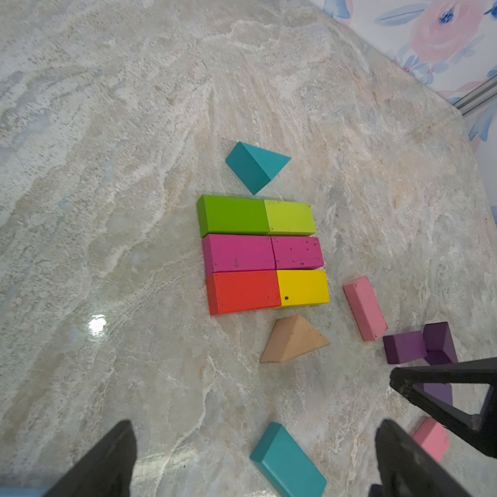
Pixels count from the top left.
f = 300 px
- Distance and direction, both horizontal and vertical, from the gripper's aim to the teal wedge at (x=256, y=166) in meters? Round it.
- 0.00 m left / 0.04 m up
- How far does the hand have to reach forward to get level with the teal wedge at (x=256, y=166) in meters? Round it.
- 0.21 m
